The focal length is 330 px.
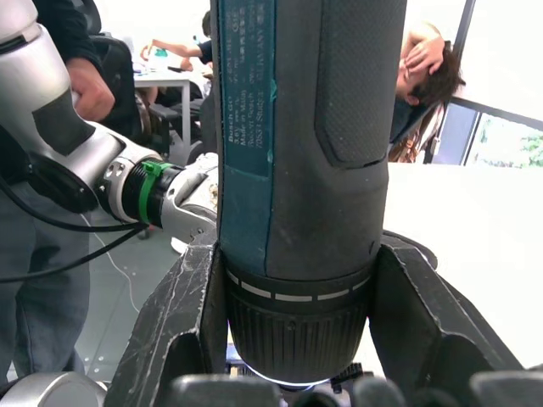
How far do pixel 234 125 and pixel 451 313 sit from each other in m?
0.05

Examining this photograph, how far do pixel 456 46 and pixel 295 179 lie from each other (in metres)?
1.40

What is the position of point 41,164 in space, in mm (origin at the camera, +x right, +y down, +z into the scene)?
(-177, -27, 250)

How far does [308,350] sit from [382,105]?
5.8 centimetres

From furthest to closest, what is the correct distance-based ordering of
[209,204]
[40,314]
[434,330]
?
[40,314] → [209,204] → [434,330]

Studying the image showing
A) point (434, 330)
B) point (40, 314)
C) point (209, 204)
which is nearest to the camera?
point (434, 330)

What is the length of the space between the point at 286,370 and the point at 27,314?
2.534ft

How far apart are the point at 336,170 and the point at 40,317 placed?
2.670 ft

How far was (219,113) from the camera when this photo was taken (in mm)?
66

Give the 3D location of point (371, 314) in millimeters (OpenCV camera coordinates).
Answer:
(25, 29, 85)

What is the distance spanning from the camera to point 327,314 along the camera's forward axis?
74 millimetres

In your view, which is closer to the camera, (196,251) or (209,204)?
(196,251)

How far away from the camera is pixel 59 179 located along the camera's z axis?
255 millimetres

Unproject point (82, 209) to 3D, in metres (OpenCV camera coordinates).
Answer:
(-0.157, 0.007, 0.272)

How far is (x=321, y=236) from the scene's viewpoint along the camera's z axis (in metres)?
0.07

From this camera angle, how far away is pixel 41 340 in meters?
0.69

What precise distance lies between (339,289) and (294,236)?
17 mm

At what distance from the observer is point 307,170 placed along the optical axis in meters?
0.06

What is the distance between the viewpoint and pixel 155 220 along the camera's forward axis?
26.9cm

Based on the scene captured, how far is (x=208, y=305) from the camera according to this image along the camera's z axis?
0.204 feet

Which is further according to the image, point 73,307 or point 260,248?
point 73,307

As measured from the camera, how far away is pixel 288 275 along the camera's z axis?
0.225 ft

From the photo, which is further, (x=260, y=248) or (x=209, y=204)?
(x=209, y=204)
